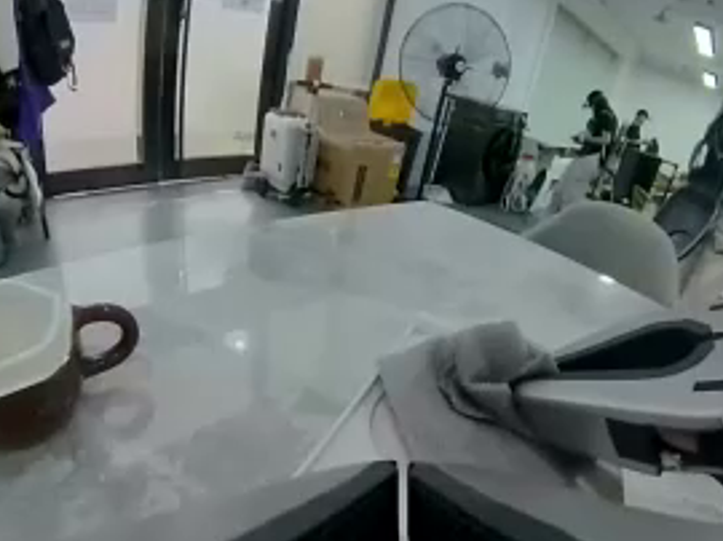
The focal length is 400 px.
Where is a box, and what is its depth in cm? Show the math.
Position in the image: (354, 170)
Opposite edges: (317, 170), (400, 170)
Span in the image = 400 - 317 = 83 px
Real span ≈ 54.6 cm
Depth = focal length * real span / span in the image = 400 * 54.6 / 83 = 263.1 cm
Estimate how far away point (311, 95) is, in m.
2.203
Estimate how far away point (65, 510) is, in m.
0.158
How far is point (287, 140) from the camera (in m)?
2.226
